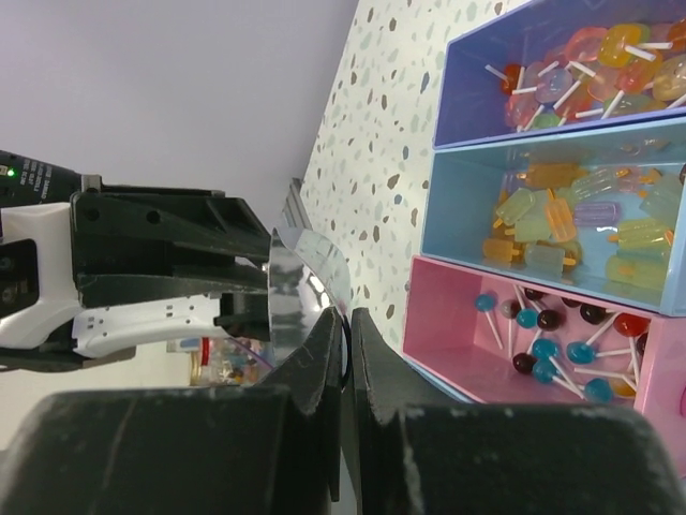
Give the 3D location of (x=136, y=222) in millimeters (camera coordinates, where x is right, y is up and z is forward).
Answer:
(-121, 23, 235)

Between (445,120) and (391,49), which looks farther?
(391,49)

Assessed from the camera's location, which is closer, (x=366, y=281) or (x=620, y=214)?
(x=620, y=214)

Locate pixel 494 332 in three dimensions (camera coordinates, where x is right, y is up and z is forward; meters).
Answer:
(0.107, -0.051, 0.313)

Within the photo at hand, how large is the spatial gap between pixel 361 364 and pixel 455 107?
24.9 cm

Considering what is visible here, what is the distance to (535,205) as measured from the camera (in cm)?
28.5

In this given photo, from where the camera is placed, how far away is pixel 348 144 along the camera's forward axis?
0.600 m

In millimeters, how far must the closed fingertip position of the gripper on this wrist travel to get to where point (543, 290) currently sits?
110

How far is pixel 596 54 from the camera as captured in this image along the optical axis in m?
0.242

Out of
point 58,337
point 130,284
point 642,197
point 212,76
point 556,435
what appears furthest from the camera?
point 212,76

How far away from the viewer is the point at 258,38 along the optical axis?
0.619 metres

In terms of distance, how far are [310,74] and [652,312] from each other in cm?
63.3

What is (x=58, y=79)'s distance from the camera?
0.585m

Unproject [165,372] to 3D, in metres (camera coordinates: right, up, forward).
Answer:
(-0.486, -0.284, 1.096)

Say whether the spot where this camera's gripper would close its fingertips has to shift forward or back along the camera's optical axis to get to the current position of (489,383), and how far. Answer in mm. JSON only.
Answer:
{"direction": "forward", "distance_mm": 112}

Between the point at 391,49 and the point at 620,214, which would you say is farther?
the point at 391,49

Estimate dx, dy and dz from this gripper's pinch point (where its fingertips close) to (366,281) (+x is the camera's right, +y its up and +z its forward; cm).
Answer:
(1.9, -0.4, 37.8)

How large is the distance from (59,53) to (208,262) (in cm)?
52.2

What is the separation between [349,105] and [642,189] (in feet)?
1.473

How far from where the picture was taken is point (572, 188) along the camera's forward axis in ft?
0.861

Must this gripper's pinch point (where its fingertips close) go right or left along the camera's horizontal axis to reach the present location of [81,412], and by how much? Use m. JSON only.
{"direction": "left", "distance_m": 0.020}

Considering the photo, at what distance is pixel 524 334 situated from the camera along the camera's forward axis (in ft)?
0.955

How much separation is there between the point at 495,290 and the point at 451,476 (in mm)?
304

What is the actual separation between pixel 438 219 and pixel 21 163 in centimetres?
28.8

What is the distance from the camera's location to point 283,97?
0.689 metres

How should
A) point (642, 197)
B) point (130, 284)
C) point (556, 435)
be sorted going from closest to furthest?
point (556, 435)
point (642, 197)
point (130, 284)

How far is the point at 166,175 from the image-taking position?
0.727m
